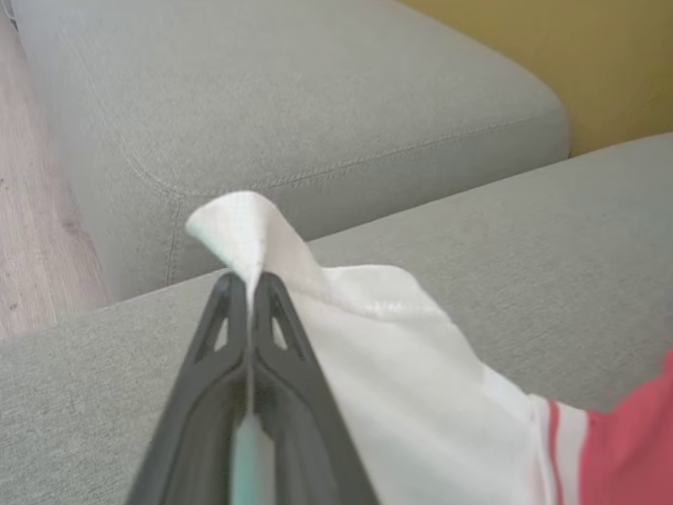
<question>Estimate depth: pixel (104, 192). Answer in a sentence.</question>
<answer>The camera sees pixel (104, 192) at a depth of 45.6 centimetres.</answer>
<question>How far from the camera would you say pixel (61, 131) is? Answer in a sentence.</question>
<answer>The picture puts pixel (61, 131) at a depth of 60.2 centimetres.</answer>
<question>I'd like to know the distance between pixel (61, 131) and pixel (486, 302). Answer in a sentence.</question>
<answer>The direct distance between pixel (61, 131) and pixel (486, 302) works out to 58.5 centimetres.</answer>
